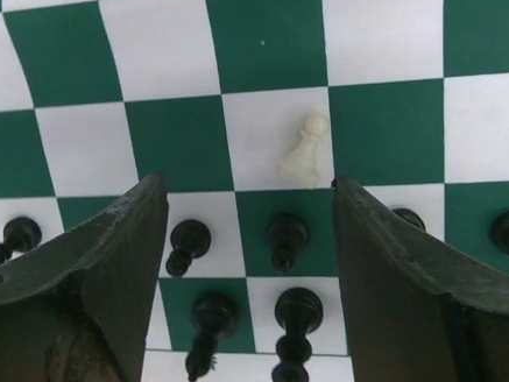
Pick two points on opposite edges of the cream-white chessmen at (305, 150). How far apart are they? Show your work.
Real size ≈ 2.5 cm
Edge pixels: (294, 181), (319, 111)
Size in the image = √((319 - 294)² + (181 - 111)²) = 74 px
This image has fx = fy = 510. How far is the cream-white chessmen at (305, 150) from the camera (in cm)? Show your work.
Depth = focal length × real size / size in the image = 510 × 2.5 / 74 = 17.2 cm
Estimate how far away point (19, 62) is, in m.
0.186
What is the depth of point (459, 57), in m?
0.159
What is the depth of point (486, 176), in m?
0.169
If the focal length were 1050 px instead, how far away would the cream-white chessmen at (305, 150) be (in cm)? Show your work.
Depth = focal length × real size / size in the image = 1050 × 2.5 / 74 = 35.5 cm
